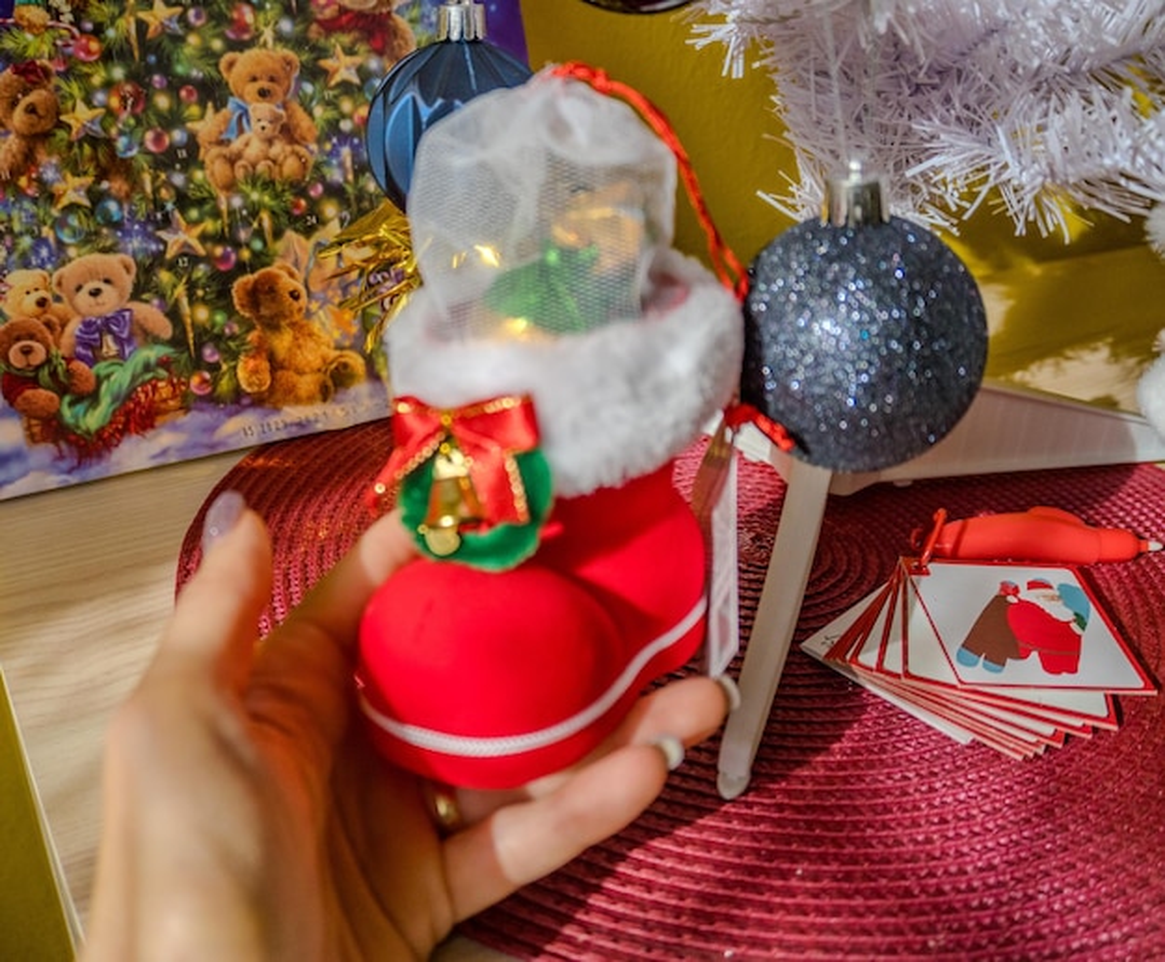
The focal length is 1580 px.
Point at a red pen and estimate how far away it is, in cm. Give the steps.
Location: (1035, 538)
Edge pixels: (931, 534), (1162, 546)
Apparent size = sqrt((1162 - 931)^2 + (546 - 534)^2) = 231 px
Physical size ≈ 7.4 cm
Depth = focal length * physical size / apparent size = 1580 * 7.4 / 231 = 50.6 cm
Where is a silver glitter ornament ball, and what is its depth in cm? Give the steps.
Location: (860, 334)
Edge pixels: (849, 181), (871, 467)
Apparent size = sqrt((871 - 849)^2 + (467 - 181)^2) = 287 px
Physical size ≈ 6.5 cm
Depth = focal length * physical size / apparent size = 1580 * 6.5 / 287 = 35.8 cm
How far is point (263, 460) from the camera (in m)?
0.578
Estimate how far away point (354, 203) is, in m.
0.576
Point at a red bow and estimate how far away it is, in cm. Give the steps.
Location: (473, 441)
Edge pixels: (393, 436), (536, 445)
Apparent size = sqrt((536 - 393)^2 + (445 - 436)^2) = 143 px
Physical size ≈ 3.1 cm
Depth = focal length * physical size / apparent size = 1580 * 3.1 / 143 = 34.3 cm
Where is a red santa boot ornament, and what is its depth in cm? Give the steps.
Location: (542, 438)
Edge pixels: (508, 784), (575, 80)
Apparent size = sqrt((575 - 508)^2 + (784 - 80)^2) = 707 px
Physical size ≈ 15.5 cm
Depth = focal length * physical size / apparent size = 1580 * 15.5 / 707 = 34.6 cm
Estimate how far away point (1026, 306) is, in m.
0.668
